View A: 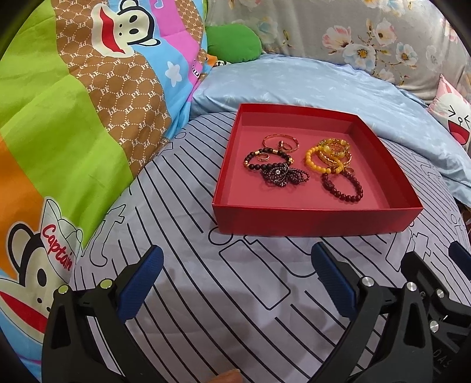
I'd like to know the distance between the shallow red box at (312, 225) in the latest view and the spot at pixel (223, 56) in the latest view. 90 cm.
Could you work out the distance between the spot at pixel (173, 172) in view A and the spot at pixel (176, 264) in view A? 14 cm.
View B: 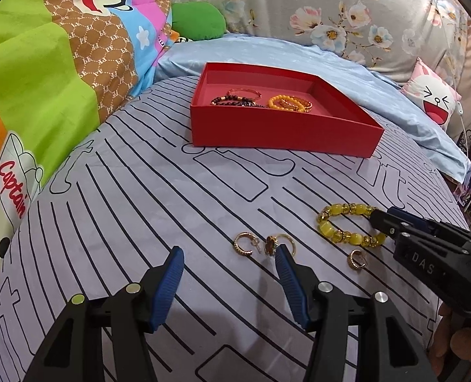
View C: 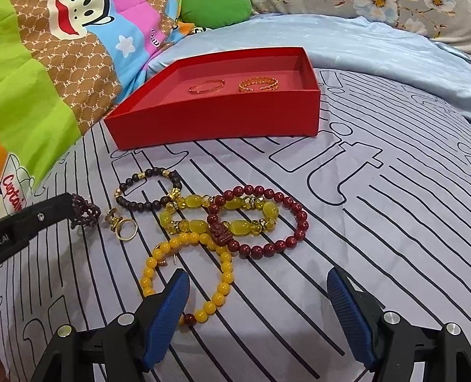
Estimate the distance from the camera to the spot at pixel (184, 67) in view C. 41 cm.
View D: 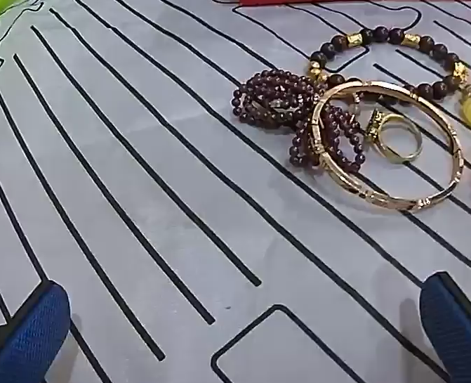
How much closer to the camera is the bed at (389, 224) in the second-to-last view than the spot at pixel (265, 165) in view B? 6 cm.
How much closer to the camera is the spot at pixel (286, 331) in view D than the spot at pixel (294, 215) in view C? 4 cm.
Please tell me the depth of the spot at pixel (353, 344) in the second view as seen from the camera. 9 cm.
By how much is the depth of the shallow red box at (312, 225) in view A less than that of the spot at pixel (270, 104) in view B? 14 cm.
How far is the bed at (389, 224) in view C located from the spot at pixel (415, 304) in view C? 6 cm.
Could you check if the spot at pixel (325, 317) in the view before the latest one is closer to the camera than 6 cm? No.
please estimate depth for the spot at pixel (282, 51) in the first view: 82 cm.
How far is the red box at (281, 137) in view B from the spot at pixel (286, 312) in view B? 17 cm.
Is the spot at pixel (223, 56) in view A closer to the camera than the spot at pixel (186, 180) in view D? No.
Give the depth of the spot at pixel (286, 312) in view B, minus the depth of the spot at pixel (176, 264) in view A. -6 cm.
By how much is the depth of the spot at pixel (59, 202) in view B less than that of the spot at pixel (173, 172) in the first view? 12 cm.
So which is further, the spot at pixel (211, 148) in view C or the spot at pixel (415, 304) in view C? The spot at pixel (211, 148) in view C.
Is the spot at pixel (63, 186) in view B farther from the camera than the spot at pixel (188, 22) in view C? No.
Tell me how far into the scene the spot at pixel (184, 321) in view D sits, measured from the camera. 13 cm.
